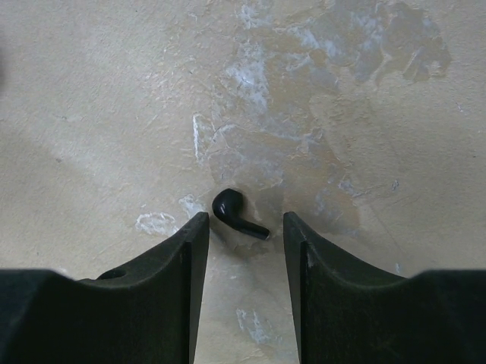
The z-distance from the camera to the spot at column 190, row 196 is 6.1 inches.
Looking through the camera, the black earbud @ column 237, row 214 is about 6.0 inches away.
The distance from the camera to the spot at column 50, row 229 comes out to 6.5 inches.
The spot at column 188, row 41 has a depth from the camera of 5.5 inches.
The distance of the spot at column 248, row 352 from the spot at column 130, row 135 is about 5.4 inches.
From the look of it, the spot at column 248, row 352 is 6.7 inches from the camera.
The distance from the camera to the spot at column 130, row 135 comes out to 5.9 inches.
